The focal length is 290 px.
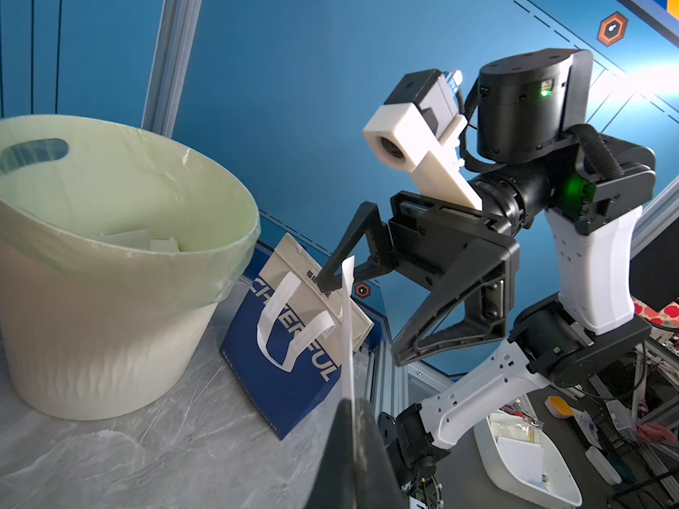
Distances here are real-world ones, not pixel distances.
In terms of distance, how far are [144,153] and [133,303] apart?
258 mm

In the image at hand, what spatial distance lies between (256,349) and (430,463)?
330 millimetres

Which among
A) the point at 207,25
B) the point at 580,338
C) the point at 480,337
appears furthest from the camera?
the point at 207,25

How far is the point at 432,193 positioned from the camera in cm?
21.4

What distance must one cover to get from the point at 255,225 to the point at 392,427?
486 millimetres

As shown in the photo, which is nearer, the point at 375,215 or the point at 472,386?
the point at 375,215

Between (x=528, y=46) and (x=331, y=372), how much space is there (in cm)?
63.7

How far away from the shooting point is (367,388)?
689 millimetres

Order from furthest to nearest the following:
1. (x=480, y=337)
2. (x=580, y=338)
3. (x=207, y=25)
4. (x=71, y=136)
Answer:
(x=207, y=25)
(x=71, y=136)
(x=580, y=338)
(x=480, y=337)

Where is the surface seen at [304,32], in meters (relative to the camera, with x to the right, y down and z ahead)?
(-0.067, -0.414, 0.575)

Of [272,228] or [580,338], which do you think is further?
[272,228]

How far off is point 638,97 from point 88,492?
1.011 meters

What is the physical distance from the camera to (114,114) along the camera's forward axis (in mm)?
608

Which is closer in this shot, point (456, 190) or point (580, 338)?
point (456, 190)

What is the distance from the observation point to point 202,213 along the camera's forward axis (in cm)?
49.9

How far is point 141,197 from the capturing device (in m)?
0.481

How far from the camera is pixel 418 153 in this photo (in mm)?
166

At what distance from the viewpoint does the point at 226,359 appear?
552 mm

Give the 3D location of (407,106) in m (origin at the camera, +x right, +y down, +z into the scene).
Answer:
(0.037, -0.076, 0.155)

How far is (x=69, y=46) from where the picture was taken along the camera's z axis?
1.560ft

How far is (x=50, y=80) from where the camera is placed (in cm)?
47.7

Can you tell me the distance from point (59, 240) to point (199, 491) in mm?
352

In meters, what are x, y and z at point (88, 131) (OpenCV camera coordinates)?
(-0.326, -0.151, 0.395)
